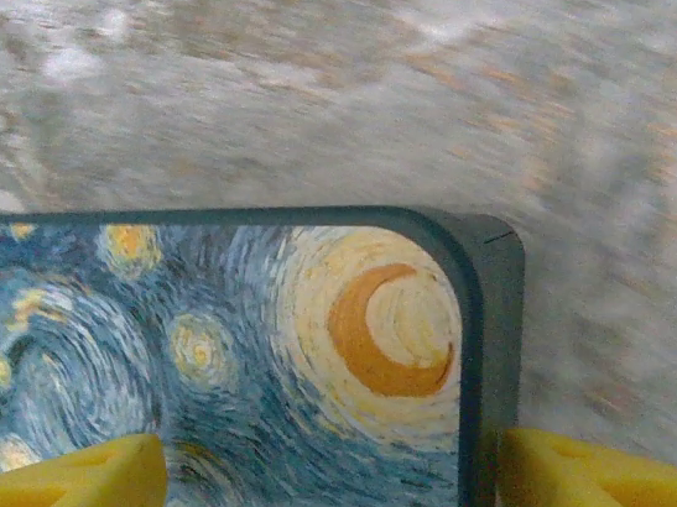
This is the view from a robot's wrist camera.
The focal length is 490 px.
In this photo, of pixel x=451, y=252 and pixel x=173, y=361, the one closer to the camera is pixel x=451, y=252.
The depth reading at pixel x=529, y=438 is 0.084 metres.
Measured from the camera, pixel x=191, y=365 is 0.101 metres away.
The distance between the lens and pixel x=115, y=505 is 0.072 metres.
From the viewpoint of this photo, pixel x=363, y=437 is 0.087 metres away.
